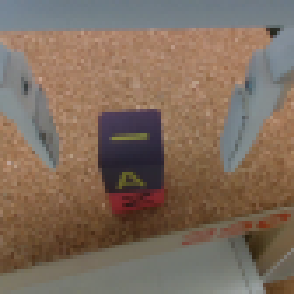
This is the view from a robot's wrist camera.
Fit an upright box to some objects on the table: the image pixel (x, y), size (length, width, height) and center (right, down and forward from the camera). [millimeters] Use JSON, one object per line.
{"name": "red cube", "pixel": [145, 197], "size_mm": [35, 3, 29], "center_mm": [-6, 36, 241]}

